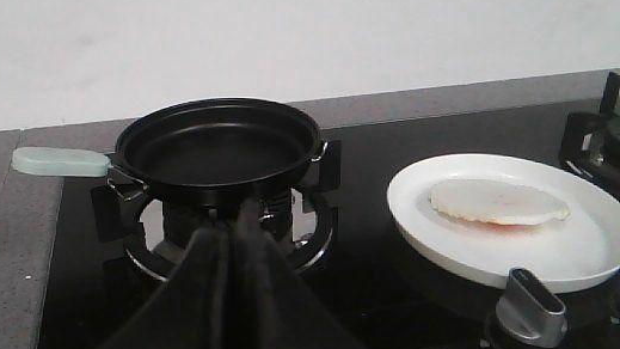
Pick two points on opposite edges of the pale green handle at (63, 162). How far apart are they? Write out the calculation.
Real size ≈ 6.3 cm
Opposite edges: (12, 159), (108, 165)
Size in the image = sqrt((108 - 12)^2 + (165 - 159)^2) = 96 px
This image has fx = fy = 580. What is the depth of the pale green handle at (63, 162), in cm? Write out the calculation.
Distance from the camera = focal length * real size / size in the image = 580 * 6.3 / 96 = 38.1 cm
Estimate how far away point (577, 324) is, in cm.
39.3
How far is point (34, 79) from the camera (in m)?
0.695
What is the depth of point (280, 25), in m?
0.725
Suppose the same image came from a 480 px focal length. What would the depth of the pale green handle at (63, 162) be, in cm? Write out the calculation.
Distance from the camera = focal length * real size / size in the image = 480 * 6.3 / 96 = 31.5 cm
